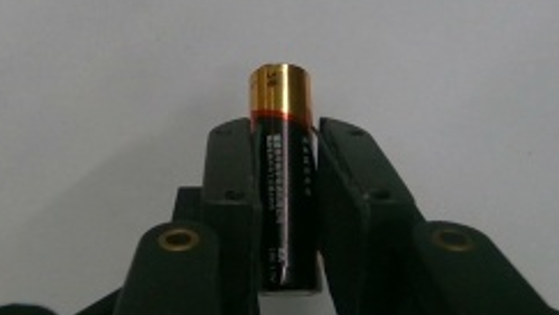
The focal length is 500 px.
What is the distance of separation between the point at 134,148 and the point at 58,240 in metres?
0.030

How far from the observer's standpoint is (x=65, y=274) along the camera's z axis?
116 mm

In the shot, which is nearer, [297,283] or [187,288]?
[187,288]

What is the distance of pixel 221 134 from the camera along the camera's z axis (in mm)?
99

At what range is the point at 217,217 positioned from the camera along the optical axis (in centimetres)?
7.8

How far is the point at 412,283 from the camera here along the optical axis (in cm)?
7.2

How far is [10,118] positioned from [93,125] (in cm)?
2.2

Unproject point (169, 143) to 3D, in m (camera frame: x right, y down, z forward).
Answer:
(-0.030, -0.004, 0.133)

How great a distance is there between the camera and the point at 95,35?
0.142 m

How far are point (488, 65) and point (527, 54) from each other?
0.015m

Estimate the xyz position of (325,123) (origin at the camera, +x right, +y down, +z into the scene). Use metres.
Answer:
(0.009, -0.007, 0.105)

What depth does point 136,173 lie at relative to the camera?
12.8 centimetres

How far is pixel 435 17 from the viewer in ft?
0.547

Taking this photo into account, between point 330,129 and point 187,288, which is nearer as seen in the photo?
point 187,288

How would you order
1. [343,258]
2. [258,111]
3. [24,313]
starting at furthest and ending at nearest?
1. [258,111]
2. [343,258]
3. [24,313]

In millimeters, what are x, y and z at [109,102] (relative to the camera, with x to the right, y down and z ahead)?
(-48, -15, 135)

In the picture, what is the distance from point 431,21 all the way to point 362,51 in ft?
0.092

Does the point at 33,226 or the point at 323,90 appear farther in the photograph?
the point at 323,90

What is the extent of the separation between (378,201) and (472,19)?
0.116 meters

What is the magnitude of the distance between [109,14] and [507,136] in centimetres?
12.4

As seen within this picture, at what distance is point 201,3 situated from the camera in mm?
153

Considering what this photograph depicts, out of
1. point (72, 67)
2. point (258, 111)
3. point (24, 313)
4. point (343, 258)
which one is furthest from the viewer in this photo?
point (72, 67)

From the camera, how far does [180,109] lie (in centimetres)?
13.8
